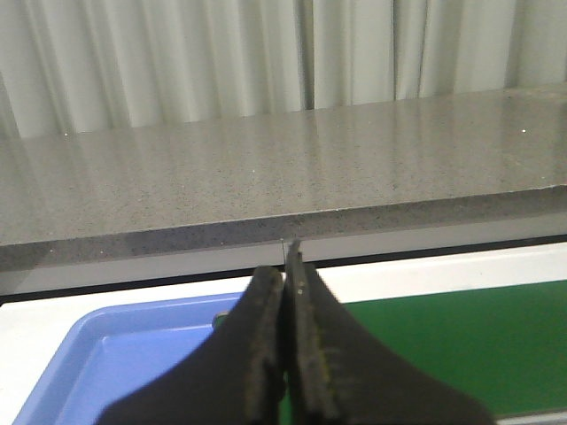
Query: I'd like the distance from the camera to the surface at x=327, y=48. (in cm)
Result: Approx. 116.5 cm.
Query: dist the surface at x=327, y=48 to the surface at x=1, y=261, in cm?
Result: Approx. 89.4 cm.
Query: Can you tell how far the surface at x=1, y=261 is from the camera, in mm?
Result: Approx. 614 mm.
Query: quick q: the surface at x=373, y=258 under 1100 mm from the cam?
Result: Yes.
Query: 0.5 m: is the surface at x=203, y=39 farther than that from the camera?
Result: Yes.
